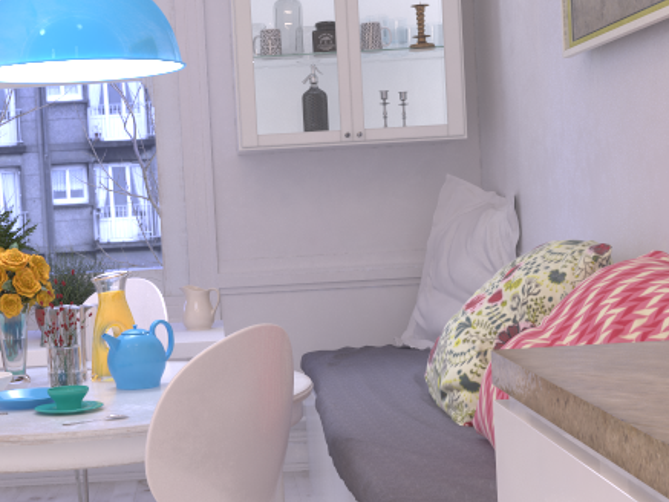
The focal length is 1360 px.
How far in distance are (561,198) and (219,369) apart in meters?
2.16

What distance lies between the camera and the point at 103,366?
3297mm

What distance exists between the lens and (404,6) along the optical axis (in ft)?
16.1

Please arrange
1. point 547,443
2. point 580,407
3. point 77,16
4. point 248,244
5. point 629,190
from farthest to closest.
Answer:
point 248,244 > point 629,190 > point 77,16 > point 547,443 > point 580,407

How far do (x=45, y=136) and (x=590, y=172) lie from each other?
5312 millimetres

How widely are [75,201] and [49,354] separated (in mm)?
5500

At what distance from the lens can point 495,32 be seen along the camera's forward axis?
4.96 metres

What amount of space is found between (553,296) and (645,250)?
0.93ft

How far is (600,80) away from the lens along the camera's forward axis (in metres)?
3.69

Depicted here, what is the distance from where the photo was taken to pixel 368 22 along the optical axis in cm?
489

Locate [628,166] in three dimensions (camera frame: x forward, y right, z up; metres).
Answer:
(3.49, 0.73, 0.21)

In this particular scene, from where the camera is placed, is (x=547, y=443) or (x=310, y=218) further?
(x=310, y=218)

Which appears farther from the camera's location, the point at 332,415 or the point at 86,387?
the point at 332,415

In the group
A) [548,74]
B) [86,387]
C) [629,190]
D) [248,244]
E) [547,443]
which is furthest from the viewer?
[248,244]

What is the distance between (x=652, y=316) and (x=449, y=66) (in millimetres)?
2413

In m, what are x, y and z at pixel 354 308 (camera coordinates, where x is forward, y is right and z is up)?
(5.32, 0.08, -0.22)

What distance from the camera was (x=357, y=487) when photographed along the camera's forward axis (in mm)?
2887

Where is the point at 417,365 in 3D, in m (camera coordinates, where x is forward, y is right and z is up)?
(4.51, 0.27, -0.38)

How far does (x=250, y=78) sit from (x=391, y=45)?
519 mm

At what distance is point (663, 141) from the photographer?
321cm

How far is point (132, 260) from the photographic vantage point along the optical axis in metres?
8.55

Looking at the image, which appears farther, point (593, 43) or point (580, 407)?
point (593, 43)

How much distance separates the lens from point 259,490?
7.60 feet
